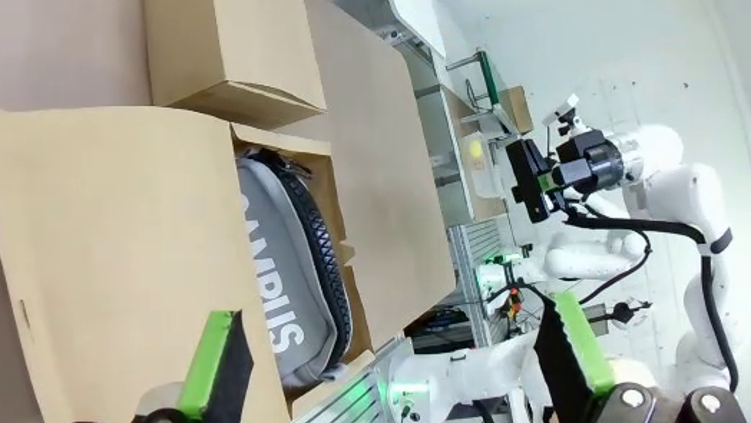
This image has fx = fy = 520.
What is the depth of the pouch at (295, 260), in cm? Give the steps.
Physical size ≈ 21.3 cm
Edges: (269, 150), (324, 380)
Size in the image = √((324 − 269)² + (380 − 150)²) = 236 px
Depth = focal length × physical size / size in the image = 520 × 21.3 / 236 = 46.9 cm
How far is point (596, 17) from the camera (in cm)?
311.7
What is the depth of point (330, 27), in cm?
86.9
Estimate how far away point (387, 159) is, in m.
0.967
